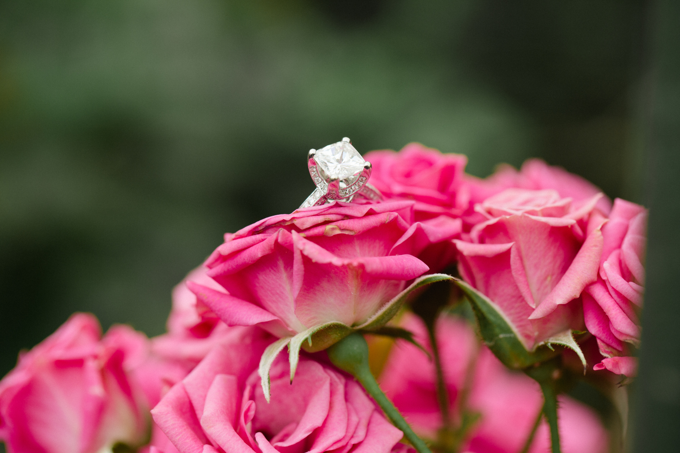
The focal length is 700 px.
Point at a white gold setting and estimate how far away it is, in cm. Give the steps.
Location: (339, 174)
Opposite edges: (307, 167), (381, 195)
Span in the image = √((381 − 307)² + (195 − 167)²) = 79 px
Real span ≈ 1.1 cm
Distance = focal length × real span / span in the image = 700 × 1.1 / 79 = 9.7 cm
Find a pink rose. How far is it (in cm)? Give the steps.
Location: (317, 266)
Opposite edges: (196, 294), (456, 231)
Span in the image = √((456 − 196)² + (294 − 231)²) = 268 px
Real span ≈ 3.5 cm
Distance = focal length × real span / span in the image = 700 × 3.5 / 268 = 9.1 cm
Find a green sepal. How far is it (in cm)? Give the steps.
Location: (502, 333)
Opposite edges: (456, 278), (532, 364)
Span in the image = √((532 − 456)² + (364 − 278)²) = 115 px
Real span ≈ 1.6 cm
Distance = focal length × real span / span in the image = 700 × 1.6 / 115 = 9.7 cm
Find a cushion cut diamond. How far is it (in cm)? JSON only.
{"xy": [339, 161], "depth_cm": 9.7}
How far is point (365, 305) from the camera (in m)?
0.096
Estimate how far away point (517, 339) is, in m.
0.097
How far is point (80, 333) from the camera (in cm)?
12.8
